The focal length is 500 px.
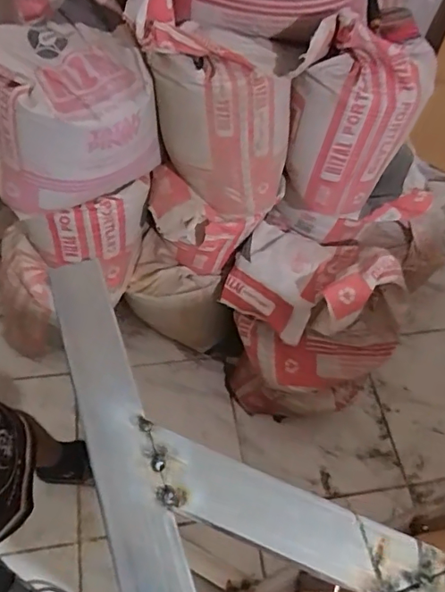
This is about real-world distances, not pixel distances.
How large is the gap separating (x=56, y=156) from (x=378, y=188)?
66.7 cm

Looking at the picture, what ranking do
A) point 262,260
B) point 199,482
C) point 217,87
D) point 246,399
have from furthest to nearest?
1. point 246,399
2. point 262,260
3. point 217,87
4. point 199,482

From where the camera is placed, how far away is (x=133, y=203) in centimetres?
103.6

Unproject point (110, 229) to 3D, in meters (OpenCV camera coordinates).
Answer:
(-0.225, -0.133, 1.000)

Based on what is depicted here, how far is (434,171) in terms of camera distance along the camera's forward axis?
135.0cm

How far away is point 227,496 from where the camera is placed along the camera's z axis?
1.276 ft

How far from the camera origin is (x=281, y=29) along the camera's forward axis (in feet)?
2.681

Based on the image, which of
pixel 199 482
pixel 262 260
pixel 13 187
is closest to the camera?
pixel 199 482

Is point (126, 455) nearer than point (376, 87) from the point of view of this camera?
Yes

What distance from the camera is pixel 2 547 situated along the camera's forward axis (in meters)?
1.081

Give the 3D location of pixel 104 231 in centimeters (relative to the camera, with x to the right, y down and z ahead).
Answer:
(-23.7, -12.9, 99.8)

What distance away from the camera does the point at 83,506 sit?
1.139m

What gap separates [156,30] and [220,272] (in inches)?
21.83

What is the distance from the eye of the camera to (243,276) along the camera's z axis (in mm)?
1114

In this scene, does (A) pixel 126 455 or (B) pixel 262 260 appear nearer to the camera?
(A) pixel 126 455

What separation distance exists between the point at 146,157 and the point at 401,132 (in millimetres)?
474

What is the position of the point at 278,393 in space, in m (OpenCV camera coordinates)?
(0.126, 0.220, 1.158)

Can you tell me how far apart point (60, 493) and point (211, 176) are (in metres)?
0.780

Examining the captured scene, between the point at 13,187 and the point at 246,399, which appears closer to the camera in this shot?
the point at 13,187

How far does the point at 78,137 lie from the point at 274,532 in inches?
25.06

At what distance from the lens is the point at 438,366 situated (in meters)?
1.425

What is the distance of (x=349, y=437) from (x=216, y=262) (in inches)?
22.95

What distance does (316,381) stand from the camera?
113.4cm
